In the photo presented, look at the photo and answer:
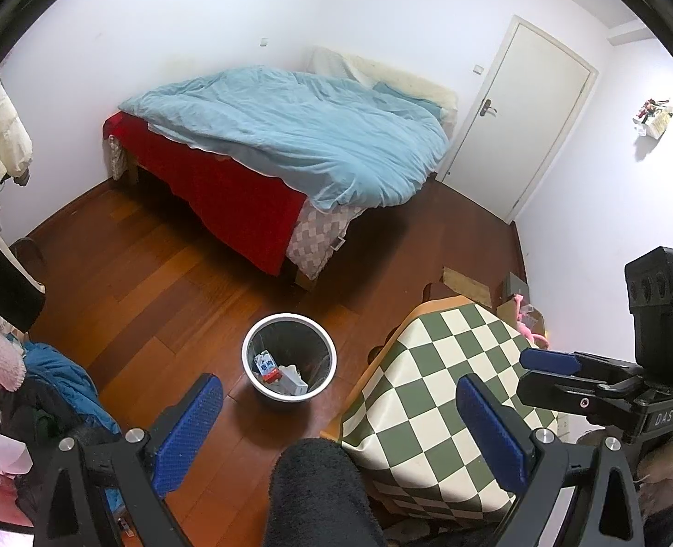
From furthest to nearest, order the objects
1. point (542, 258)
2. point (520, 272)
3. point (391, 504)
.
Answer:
1. point (520, 272)
2. point (542, 258)
3. point (391, 504)

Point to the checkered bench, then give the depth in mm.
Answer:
(433, 409), 518 mm

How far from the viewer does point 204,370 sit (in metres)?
0.851

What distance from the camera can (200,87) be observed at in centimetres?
131.8

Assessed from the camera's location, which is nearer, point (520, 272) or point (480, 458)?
point (480, 458)

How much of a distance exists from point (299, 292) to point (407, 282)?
58.1 centimetres

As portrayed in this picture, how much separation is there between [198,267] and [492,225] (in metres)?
2.493

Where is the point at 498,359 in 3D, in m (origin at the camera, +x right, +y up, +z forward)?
(0.446, -0.230, 0.661)

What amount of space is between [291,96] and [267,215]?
1.068 metres

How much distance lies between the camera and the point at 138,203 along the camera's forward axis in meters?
1.295

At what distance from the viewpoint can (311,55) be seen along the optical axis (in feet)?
7.596

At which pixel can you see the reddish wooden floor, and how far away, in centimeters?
[160,298], 97.6 centimeters

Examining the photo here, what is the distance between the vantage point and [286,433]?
78.9cm

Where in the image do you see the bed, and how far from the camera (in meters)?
[285,141], 0.820 meters

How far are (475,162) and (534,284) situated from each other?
1.394 metres

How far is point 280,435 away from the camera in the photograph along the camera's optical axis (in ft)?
2.552

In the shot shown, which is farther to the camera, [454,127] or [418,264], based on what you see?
[454,127]

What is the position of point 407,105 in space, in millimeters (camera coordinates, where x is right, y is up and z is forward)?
(588, 1427, 2044)

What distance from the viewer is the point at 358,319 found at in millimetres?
1183

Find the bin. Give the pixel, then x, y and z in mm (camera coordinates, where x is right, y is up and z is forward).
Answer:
[290,358], at (-148, -268, 866)

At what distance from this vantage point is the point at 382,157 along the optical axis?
1086 mm
